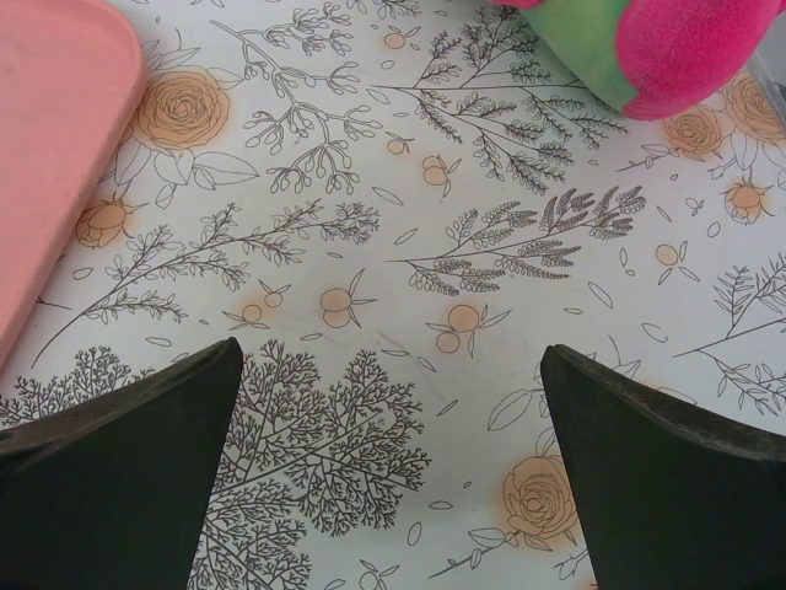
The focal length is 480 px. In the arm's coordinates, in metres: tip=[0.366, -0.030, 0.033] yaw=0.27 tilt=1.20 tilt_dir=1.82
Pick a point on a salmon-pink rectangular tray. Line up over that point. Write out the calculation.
Salmon-pink rectangular tray: at (71, 64)
Going straight down, the gripper lands at: (386, 368)
Error right in the picture ~ -0.130 m
Error up in the picture ~ 0.120 m
Picture right, in the arm's axes = (cos(yaw), sin(yaw)) = (cos(0.27), sin(0.27)) = (0.964, 0.267)
Picture up, in the arm's axes = (-sin(yaw), cos(yaw)) = (-0.267, 0.964)
Move = error right * picture right + error up * picture up = -0.130 * (0.964, 0.267) + 0.120 * (-0.267, 0.964) = (-0.157, 0.081) m
Target = tip + move = (0.366, -0.030) + (-0.157, 0.081) = (0.209, 0.051) m
Distance to move = sqrt((-0.157)**2 + 0.081**2) = 0.177 m
Lined up before moving (within 0.02 m)? 0.177 >= 0.02, so no
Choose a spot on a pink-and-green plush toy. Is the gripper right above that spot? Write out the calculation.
Pink-and-green plush toy: at (653, 58)
Going straight down, the gripper lands at: (386, 368)
Error right in the picture ~ 0.083 m
Error up in the picture ~ 0.090 m
Picture right, in the arm's axes = (cos(yaw), sin(yaw)) = (cos(0.27), sin(0.27)) = (0.964, 0.267)
Picture up, in the arm's axes = (-sin(yaw), cos(yaw)) = (-0.267, 0.964)
Move = error right * picture right + error up * picture up = 0.083 * (0.964, 0.267) + 0.090 * (-0.267, 0.964) = (0.056, 0.109) m
Target = tip + move = (0.366, -0.030) + (0.056, 0.109) = (0.422, 0.079) m
Distance to move = sqrt(0.056**2 + 0.109**2) = 0.123 m
Lined up (within 0.02 m)? 0.123 >= 0.02, so no
